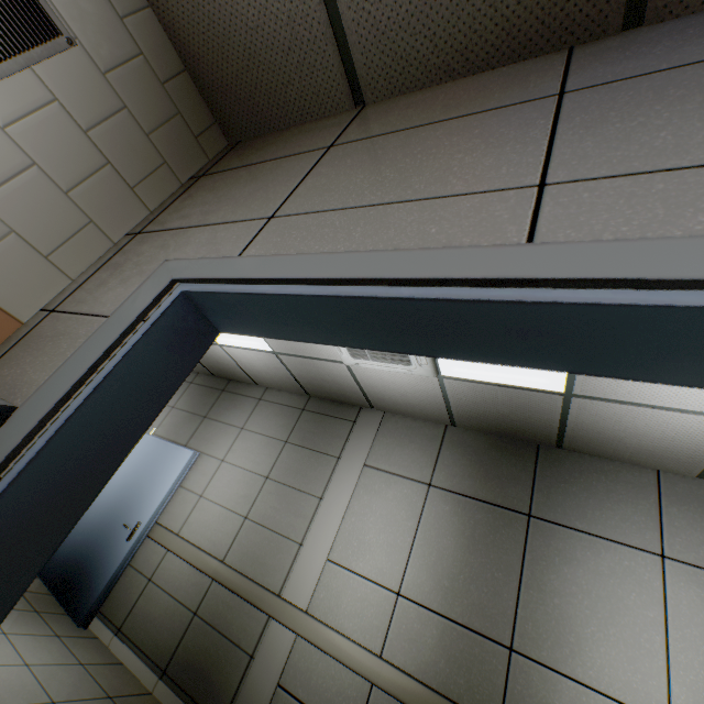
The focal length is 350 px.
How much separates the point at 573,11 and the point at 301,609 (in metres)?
4.26

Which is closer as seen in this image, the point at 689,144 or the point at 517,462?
the point at 689,144

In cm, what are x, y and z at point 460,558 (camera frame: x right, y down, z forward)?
(96, 183, 313)

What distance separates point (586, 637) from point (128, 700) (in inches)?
148

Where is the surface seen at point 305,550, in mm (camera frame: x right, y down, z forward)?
(-479, 2034, 3605)

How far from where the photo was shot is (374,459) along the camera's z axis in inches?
157

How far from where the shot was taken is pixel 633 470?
3094mm

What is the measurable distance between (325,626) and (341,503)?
1052 mm

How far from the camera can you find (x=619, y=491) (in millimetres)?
3033

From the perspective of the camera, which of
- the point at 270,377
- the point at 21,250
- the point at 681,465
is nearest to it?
the point at 21,250

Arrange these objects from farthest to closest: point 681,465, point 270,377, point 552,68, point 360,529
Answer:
point 270,377 → point 360,529 → point 681,465 → point 552,68

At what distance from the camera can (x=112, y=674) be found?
10.7 feet

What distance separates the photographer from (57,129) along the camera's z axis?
141 centimetres

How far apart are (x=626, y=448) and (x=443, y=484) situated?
1.59m

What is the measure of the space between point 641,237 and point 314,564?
3.80 metres

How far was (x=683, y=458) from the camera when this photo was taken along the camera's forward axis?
2.75m

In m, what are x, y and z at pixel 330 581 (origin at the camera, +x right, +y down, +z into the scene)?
(-0.21, 2.20, 3.37)

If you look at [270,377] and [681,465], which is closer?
[681,465]

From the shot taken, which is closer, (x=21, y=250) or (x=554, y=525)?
(x=21, y=250)

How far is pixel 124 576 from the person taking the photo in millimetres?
4156

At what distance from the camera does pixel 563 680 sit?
2471mm

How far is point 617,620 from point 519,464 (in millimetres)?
1261

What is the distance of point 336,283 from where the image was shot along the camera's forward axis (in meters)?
0.82
